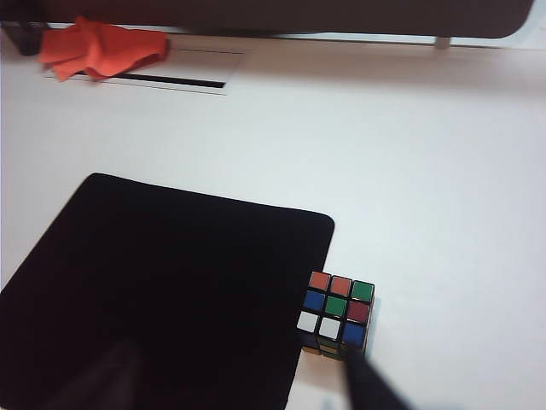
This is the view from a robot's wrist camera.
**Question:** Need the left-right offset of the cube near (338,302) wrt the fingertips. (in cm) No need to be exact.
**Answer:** Right 6 centimetres.

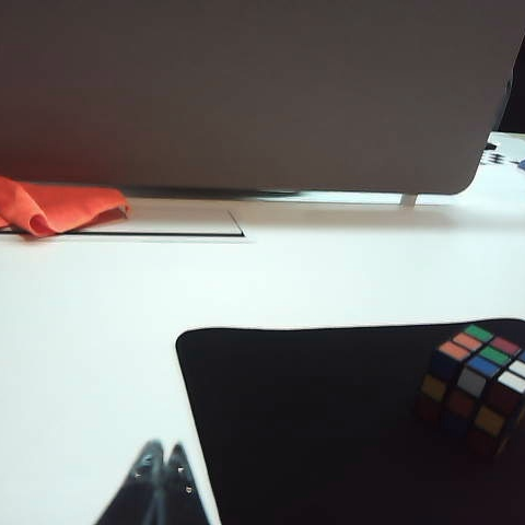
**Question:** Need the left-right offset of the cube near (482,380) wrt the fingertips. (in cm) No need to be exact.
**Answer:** Right 18 centimetres.

